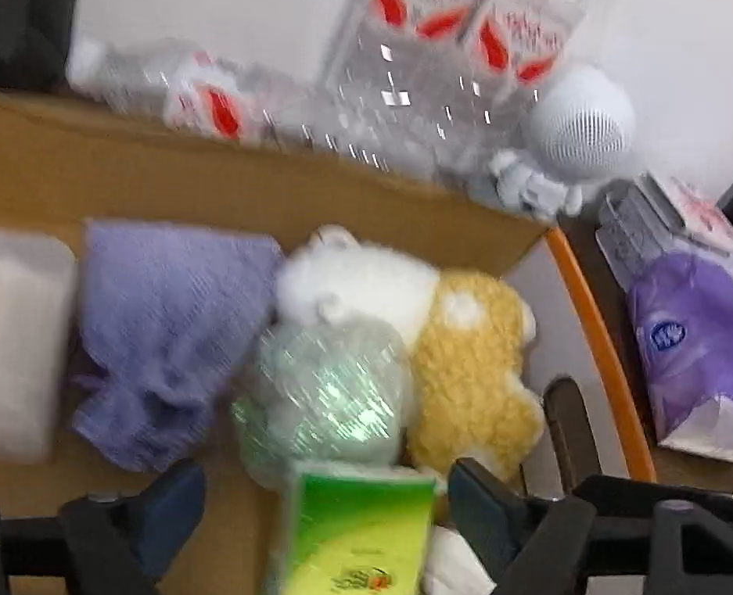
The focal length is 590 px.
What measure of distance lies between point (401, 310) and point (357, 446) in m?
0.072

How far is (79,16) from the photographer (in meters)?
0.333

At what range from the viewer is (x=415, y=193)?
0.277 meters

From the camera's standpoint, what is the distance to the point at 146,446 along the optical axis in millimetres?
179

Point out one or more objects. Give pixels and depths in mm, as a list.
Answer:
- shiny green bag [328,404]: 197 mm
- green tissue pack [351,557]: 175 mm
- purple cloth [167,342]: 190 mm

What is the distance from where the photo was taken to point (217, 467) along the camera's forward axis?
214mm

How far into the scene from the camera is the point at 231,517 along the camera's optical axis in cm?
20.5

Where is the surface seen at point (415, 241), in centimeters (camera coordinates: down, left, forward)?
(-2.9, -2.5, 29.7)

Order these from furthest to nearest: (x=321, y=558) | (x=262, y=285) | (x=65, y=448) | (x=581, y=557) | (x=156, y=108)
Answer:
(x=156, y=108), (x=262, y=285), (x=65, y=448), (x=321, y=558), (x=581, y=557)

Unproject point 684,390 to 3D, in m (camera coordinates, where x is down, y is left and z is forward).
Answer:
(0.054, -0.196, 0.317)

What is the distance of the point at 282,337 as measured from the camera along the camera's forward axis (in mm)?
215

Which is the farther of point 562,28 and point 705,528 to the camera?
point 562,28

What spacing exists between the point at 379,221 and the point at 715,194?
0.383 m

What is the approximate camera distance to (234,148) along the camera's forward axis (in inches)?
9.79

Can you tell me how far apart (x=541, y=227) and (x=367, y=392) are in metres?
0.154

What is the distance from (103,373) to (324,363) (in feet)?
0.269

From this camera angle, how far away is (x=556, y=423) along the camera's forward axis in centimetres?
26.5

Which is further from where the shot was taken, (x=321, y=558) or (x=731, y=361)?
(x=731, y=361)
